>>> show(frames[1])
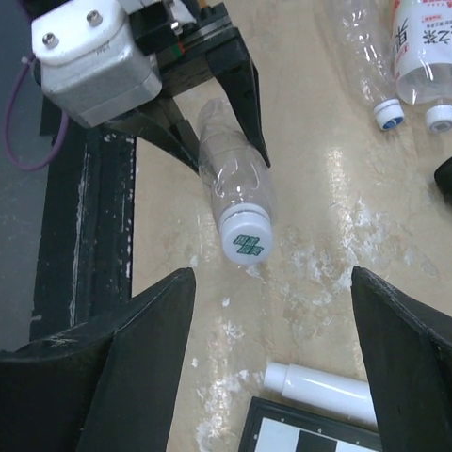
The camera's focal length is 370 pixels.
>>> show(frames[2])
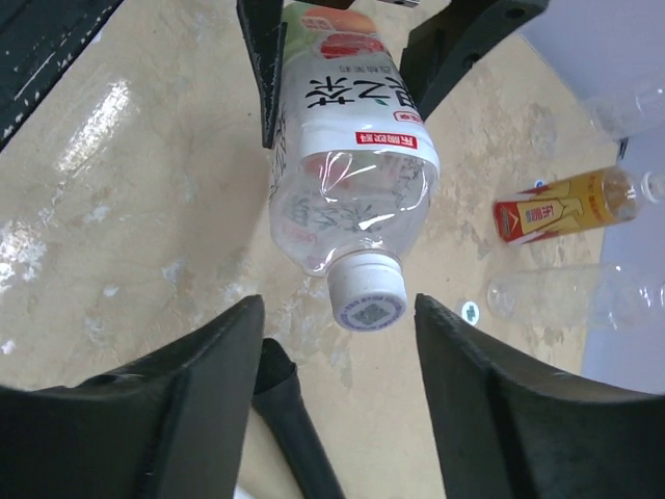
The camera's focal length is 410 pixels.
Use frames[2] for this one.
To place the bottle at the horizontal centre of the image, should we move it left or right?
left
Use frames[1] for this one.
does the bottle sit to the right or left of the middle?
right
